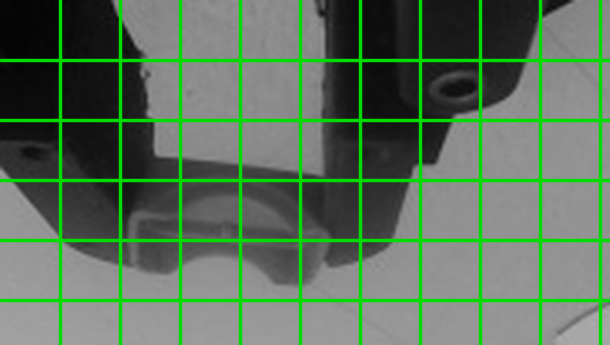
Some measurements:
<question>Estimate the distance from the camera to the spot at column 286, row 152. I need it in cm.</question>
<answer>17.8</answer>
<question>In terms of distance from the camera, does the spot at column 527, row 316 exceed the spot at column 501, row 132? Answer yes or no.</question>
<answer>yes</answer>
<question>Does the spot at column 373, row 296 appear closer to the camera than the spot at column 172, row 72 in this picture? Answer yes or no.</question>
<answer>no</answer>
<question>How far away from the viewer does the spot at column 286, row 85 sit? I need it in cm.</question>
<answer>16.7</answer>
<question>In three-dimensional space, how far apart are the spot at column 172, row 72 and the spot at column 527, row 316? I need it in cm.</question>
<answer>12.0</answer>
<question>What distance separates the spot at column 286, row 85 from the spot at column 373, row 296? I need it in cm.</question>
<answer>7.2</answer>
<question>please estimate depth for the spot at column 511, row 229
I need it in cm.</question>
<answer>18.7</answer>
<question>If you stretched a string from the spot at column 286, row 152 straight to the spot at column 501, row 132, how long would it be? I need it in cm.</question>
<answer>5.0</answer>
